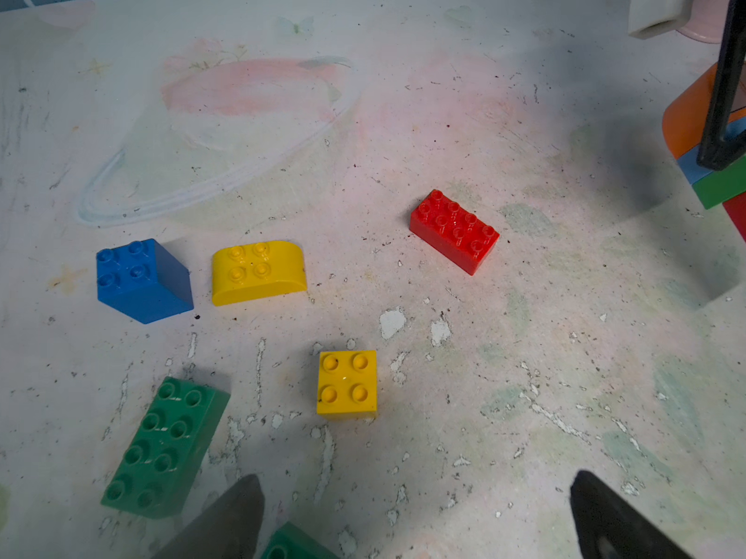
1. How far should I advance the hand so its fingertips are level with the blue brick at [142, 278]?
108 millimetres.
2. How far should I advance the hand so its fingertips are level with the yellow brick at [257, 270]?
136 millimetres.
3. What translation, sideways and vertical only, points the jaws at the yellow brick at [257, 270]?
Left: 108 millimetres / up: 8 millimetres.
